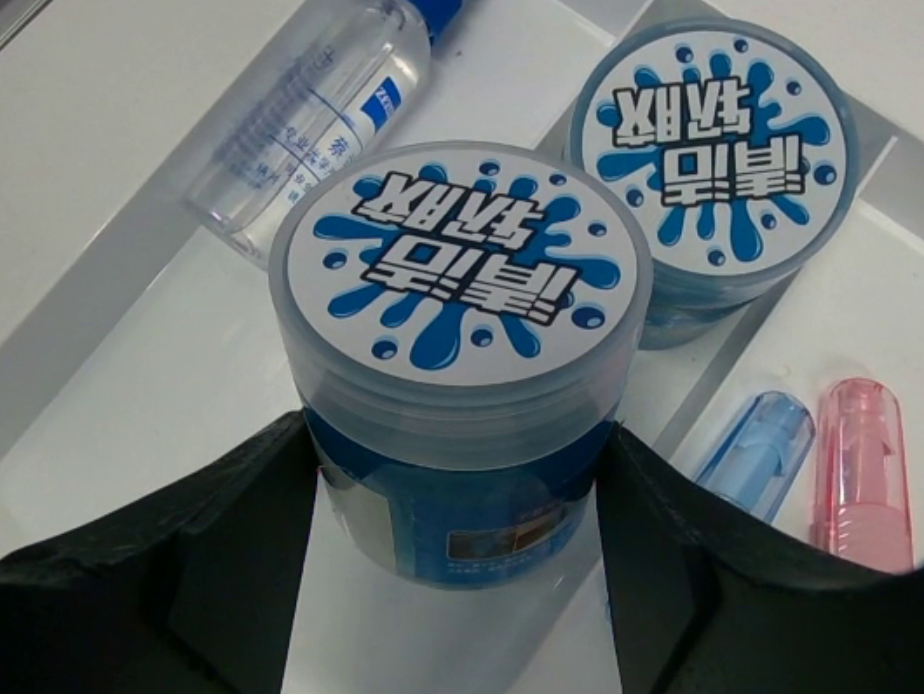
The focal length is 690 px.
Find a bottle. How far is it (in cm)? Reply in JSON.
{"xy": [339, 96], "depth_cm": 20.2}
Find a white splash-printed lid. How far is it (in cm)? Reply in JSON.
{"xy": [462, 283], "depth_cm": 10.6}
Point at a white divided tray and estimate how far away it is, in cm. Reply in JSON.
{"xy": [408, 677], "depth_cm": 19.5}
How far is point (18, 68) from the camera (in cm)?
23.2
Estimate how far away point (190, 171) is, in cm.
19.6
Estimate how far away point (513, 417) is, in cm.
9.9
